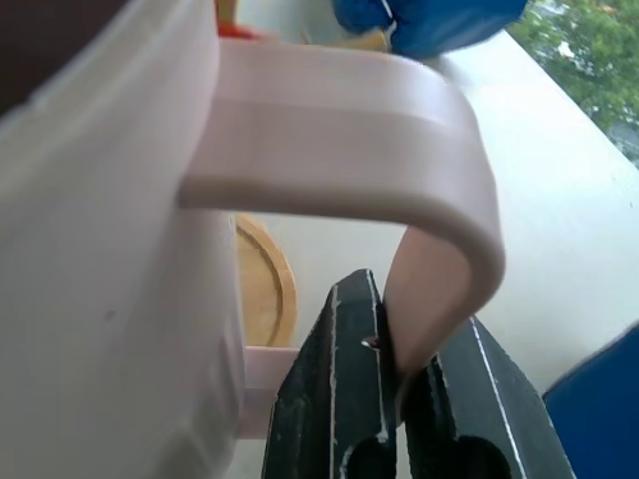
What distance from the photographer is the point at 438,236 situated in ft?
0.177

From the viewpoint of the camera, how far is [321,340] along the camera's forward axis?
71 millimetres

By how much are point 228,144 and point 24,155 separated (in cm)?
2.2

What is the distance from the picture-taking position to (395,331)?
7.3cm

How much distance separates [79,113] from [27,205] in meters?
0.012

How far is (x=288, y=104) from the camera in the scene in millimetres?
58

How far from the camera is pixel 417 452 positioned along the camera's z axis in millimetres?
68

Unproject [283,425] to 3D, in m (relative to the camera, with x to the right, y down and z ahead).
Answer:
(-0.004, 0.023, 0.063)

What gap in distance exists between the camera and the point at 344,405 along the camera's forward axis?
0.061 meters

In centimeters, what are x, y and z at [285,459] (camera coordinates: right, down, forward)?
(-0.4, 2.6, 6.0)

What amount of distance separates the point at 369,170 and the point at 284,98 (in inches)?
0.56

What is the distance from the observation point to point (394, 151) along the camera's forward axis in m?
0.054

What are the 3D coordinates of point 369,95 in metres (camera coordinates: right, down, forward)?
(0.006, -0.017, 0.059)

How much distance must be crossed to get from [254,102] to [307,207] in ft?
0.050

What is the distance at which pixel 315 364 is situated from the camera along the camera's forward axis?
6.8 cm

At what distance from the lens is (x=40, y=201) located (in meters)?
0.051

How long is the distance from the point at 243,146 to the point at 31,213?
0.073ft
